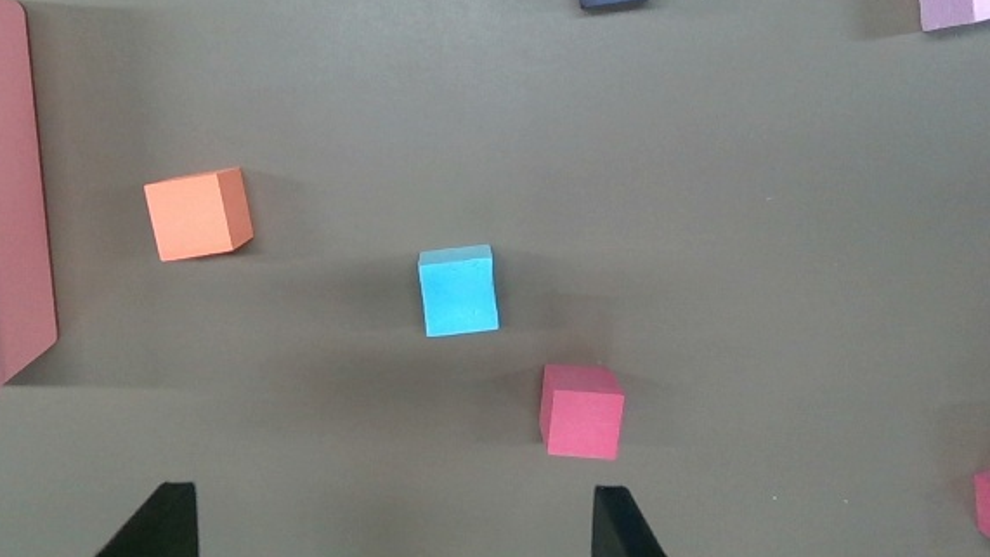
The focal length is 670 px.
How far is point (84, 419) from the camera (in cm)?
63.0
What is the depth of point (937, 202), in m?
0.576
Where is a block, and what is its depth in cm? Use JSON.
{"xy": [198, 212], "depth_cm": 52.6}
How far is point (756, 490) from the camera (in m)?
0.633
